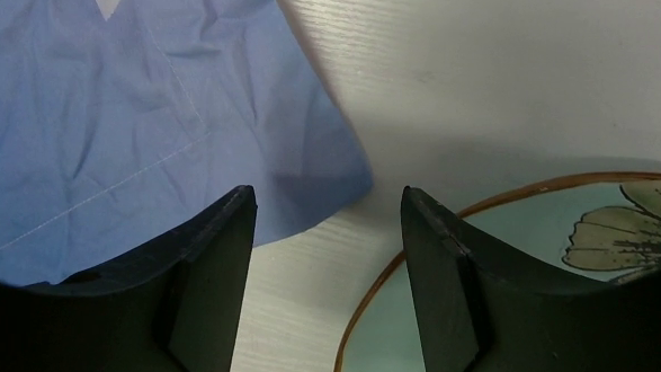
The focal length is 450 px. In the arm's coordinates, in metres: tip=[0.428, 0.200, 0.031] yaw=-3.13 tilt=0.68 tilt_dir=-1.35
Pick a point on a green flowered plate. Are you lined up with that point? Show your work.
Green flowered plate: at (601, 226)
Where the gripper would land, going straight down: (336, 175)
Error right in the image ≈ 0.091 m
Error up in the image ≈ -0.010 m
Image right, in the arm's axes = (cos(yaw), sin(yaw)) = (cos(-3.13), sin(-3.13)) = (-1.000, -0.012)
Image up, in the arm's axes = (-sin(yaw), cos(yaw)) = (0.012, -1.000)
Move = error right * image right + error up * image up = 0.091 * (-1.000, -0.012) + (-0.010) * (0.012, -1.000) = (-0.091, 0.009) m
Target = tip + move = (0.428, 0.200) + (-0.091, 0.009) = (0.337, 0.209) m
Distance to move = sqrt((-0.091)^2 + 0.009^2) = 0.091 m
Lined up (within 0.02 m)? 0.091 >= 0.02, so no
